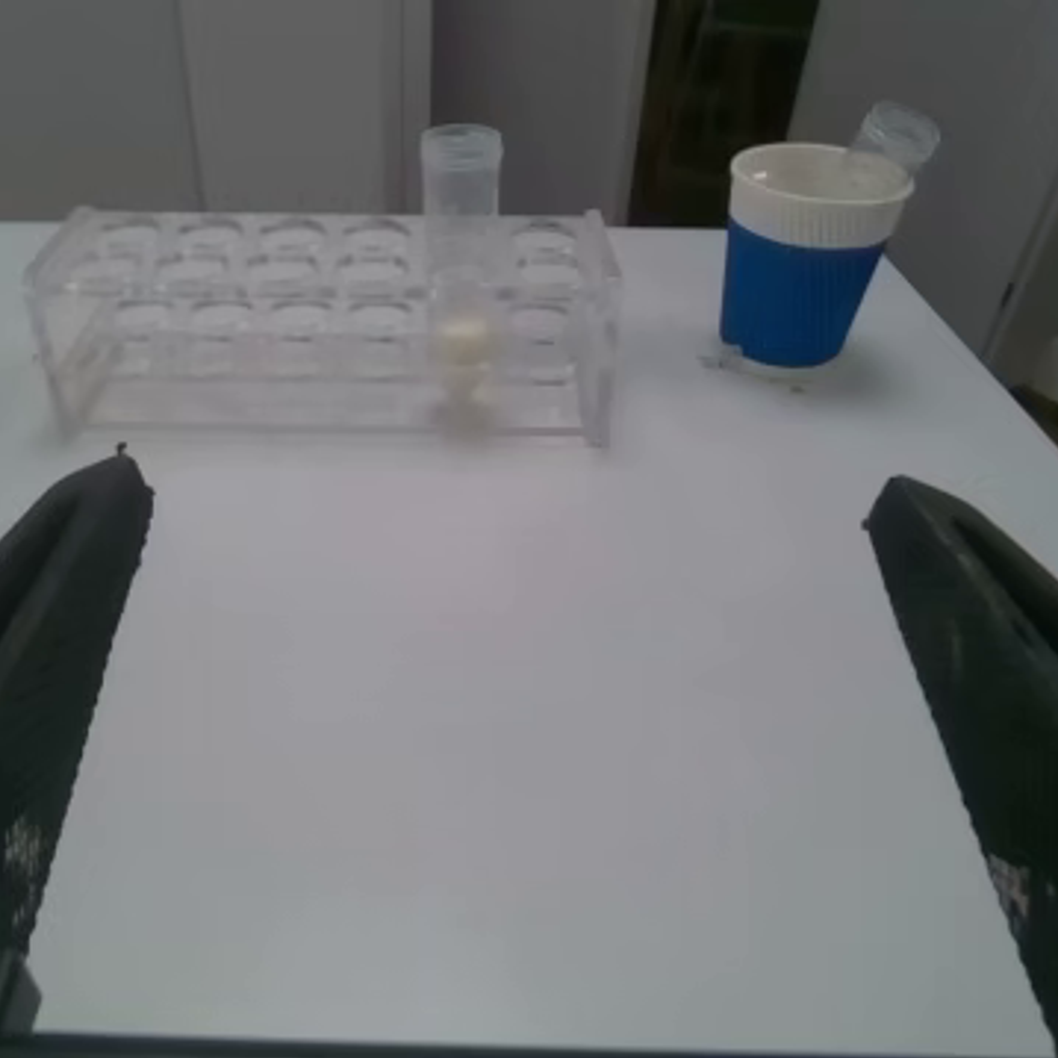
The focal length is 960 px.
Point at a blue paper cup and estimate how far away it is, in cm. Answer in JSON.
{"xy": [785, 313], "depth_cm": 43.3}
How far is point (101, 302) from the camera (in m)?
0.40
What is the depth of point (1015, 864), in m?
0.09
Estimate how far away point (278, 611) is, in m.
0.33
